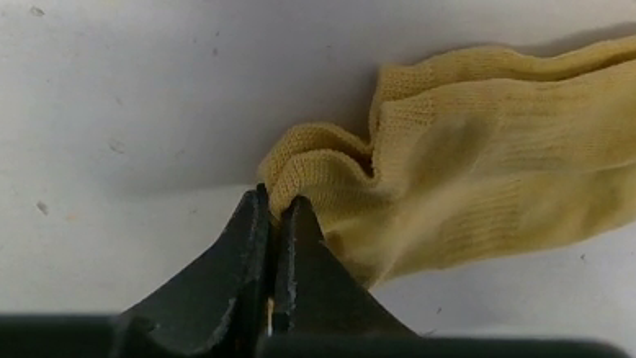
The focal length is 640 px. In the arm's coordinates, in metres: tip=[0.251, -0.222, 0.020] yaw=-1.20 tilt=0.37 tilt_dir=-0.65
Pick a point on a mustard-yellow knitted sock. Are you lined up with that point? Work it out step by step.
Mustard-yellow knitted sock: at (497, 152)
Where the gripper would land: (268, 171)
Gap right in the image ~ 0.054 m
Gap up in the image ~ 0.005 m
Image right, in the arm's axes = (cos(yaw), sin(yaw)) = (cos(-1.20), sin(-1.20)) = (0.362, -0.932)
Image up, in the arm's axes = (-sin(yaw), cos(yaw)) = (0.932, 0.362)
Move = gap right * image right + gap up * image up = 0.054 * (0.362, -0.932) + 0.005 * (0.932, 0.362) = (0.024, -0.049) m
Goal = tip + move = (0.251, -0.222) + (0.024, -0.049) = (0.275, -0.271) m
Distance to move = sqrt(0.024**2 + (-0.049)**2) = 0.055 m
Lined up (within 0.02 m)? 0.055 >= 0.02, so no
